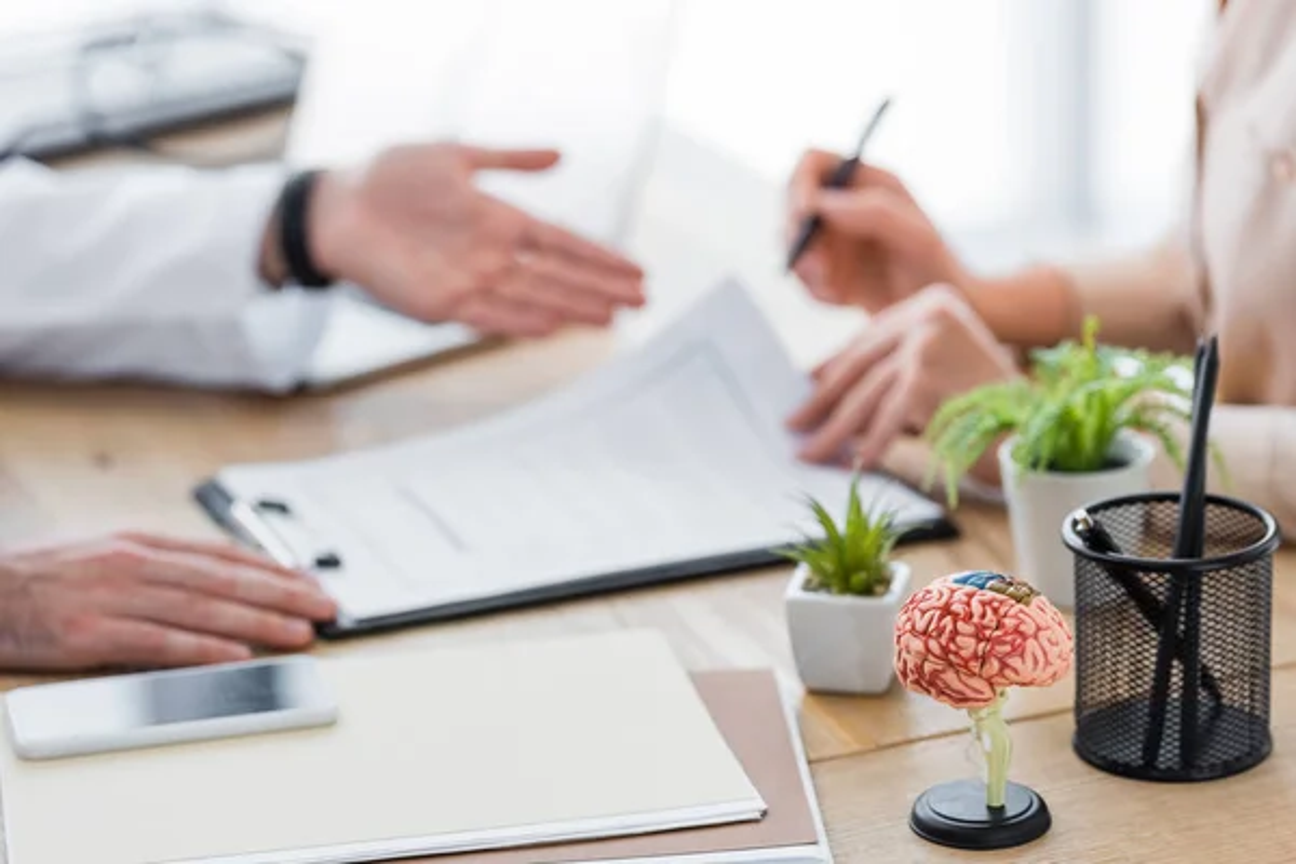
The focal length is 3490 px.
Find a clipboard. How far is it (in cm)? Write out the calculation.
Location: (273, 545)
Opposite edges: (201, 506), (953, 538)
Apparent size = √((953 - 201)² + (538 - 506)²) = 753 px
Actual size ≈ 35.5 cm
Depth = focal length × actual size / apparent size = 3490 × 35.5 / 753 = 164.5 cm
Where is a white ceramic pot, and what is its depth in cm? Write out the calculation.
Location: (1057, 504)
Opposite edges: (1014, 575), (1132, 435)
Apparent size = √((1132 - 1014)² + (575 - 435)²) = 183 px
Actual size ≈ 7.9 cm
Depth = focal length × actual size / apparent size = 3490 × 7.9 / 183 = 150.7 cm
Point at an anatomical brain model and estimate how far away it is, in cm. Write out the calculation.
Location: (981, 653)
Opposite edges: (962, 573), (1003, 804)
Apparent size = √((1003 - 962)² + (804 - 573)²) = 235 px
Actual size ≈ 8.5 cm
Depth = focal length × actual size / apparent size = 3490 × 8.5 / 235 = 126.2 cm
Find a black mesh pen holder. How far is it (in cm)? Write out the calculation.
Location: (1173, 640)
Opposite edges: (1171, 780), (1176, 495)
Apparent size = √((1176 - 1171)² + (780 - 495)²) = 285 px
Actual size ≈ 10.9 cm
Depth = focal length × actual size / apparent size = 3490 × 10.9 / 285 = 133.5 cm
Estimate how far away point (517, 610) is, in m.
1.545
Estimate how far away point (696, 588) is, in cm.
156.1
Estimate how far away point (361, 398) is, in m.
1.884
